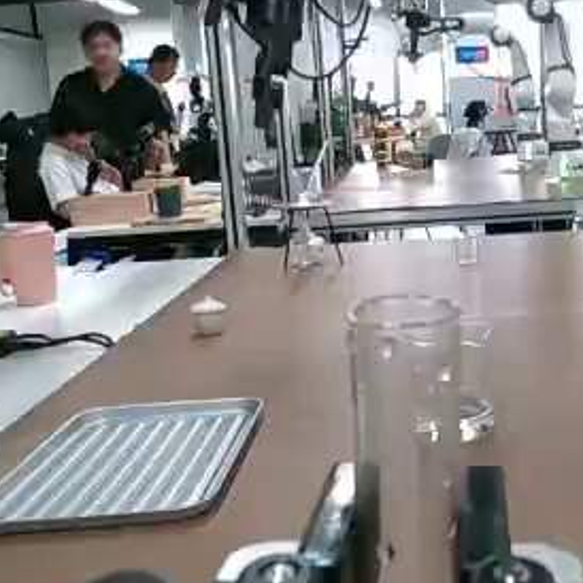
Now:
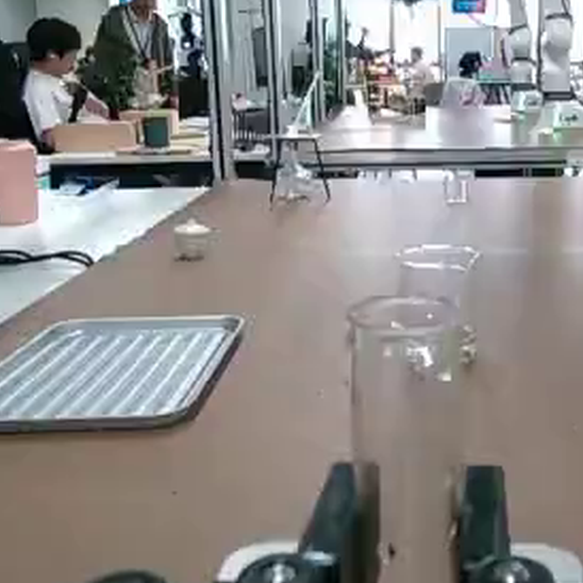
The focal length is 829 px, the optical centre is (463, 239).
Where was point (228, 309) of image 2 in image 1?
[247, 390]
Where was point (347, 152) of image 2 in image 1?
[358, 212]
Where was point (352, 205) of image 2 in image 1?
[365, 270]
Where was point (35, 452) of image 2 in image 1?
[64, 551]
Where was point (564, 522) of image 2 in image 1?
out of view
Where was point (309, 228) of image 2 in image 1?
[323, 297]
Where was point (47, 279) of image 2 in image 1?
[69, 363]
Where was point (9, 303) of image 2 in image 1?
[32, 391]
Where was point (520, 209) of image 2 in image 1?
[531, 267]
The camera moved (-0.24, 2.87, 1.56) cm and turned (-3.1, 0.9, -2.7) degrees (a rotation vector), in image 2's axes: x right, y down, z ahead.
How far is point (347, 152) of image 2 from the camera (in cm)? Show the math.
Same point in image 1: (358, 212)
Lens distortion: small
Corrected for the turn = (358, 212) rotated by (3.1, -0.9, 2.7) degrees = (347, 162)
Disparity in y = 162 − 152 = 10 px
Pixels from centre = 162 − 239 = -77 px
Depth = (focal length × move down − pixels from centre × move ahead) ÷ disparity = (829 × 2.87 − (-77) × 1.56) ÷ 10 = (2379.23 − (-120.12)) ÷ 10 = 2499.35 ÷ 10 = 249.9 cm
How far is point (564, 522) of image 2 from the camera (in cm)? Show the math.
Same point in image 1: out of view, so can't triangulate
Estimated depth ≈ 49.8 cm
